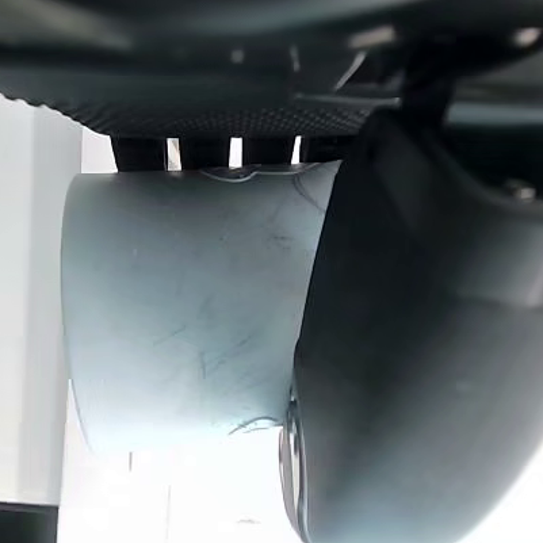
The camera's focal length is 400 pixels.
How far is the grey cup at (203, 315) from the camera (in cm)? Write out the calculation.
Real size ≈ 6.2 cm
Endpoints: (196, 171), (210, 441)
Size in pixels = √((210 − 196)² + (441 − 171)²) = 270 px
Distance from the camera = focal length × real size / size in pixels = 400 × 6.2 / 270 = 9.2 cm
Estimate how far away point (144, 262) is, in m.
0.09
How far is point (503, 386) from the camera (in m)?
0.05
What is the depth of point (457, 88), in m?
0.04
